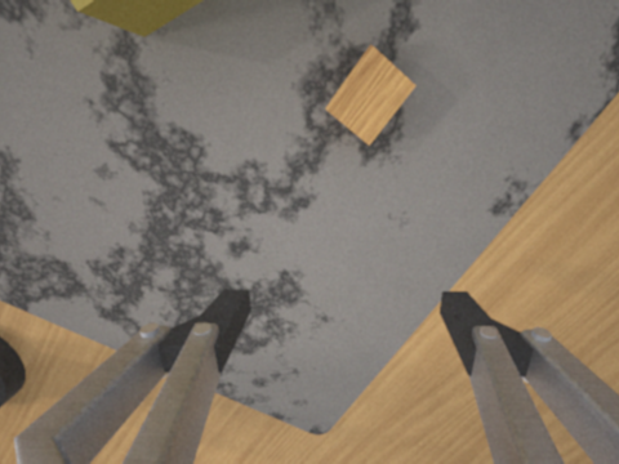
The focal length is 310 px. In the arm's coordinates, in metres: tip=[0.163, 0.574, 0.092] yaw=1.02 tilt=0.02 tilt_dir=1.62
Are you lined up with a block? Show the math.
Block: pixel (370, 96)
Spot straight below the gripper: (343, 209)
Gap right in the image ≈ 0.016 m
Gap up in the image ≈ 0.074 m
Image right, in the arm's axes = (cos(yaw), sin(yaw)) = (cos(1.02), sin(1.02)) = (0.523, 0.852)
Image up, in the arm's axes = (-sin(yaw), cos(yaw)) = (-0.852, 0.523)
Move = gap right * image right + gap up * image up = 0.016 * (0.523, 0.852) + 0.074 * (-0.852, 0.523) = (-0.055, 0.052) m
Target = tip + move = (0.163, 0.574) + (-0.055, 0.052) = (0.108, 0.626) m
Distance to move = sqrt((-0.055)^2 + 0.052^2) = 0.076 m
Lined up (within 0.02 m)? 0.076 >= 0.02, so no
